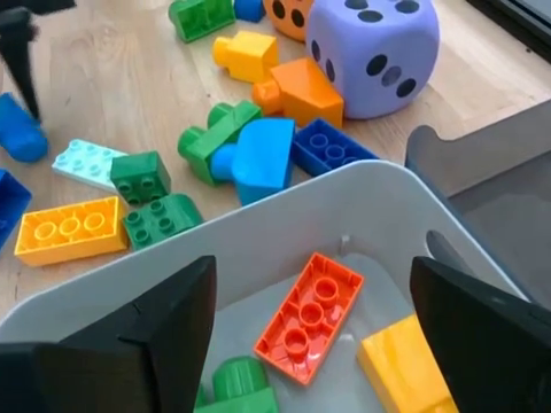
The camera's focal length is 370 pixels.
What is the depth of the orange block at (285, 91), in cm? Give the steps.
Physical span ≈ 6.8 cm
Edge pixels: (253, 90), (337, 93)
Apparent span = √((337 - 253)² + (93 - 90)²) = 84 px
Distance from the camera = focal length × physical span / apparent span = 370 × 6.8 / 84 = 30.0 cm
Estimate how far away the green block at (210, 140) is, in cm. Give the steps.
Physical span ≈ 5.8 cm
Edge pixels: (192, 169), (233, 106)
Apparent span = √((233 - 192)² + (169 - 106)²) = 75 px
Distance from the camera = focal length × physical span / apparent span = 370 × 5.8 / 75 = 28.6 cm
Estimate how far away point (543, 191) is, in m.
0.255
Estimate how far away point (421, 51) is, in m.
0.263
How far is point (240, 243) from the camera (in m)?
0.183
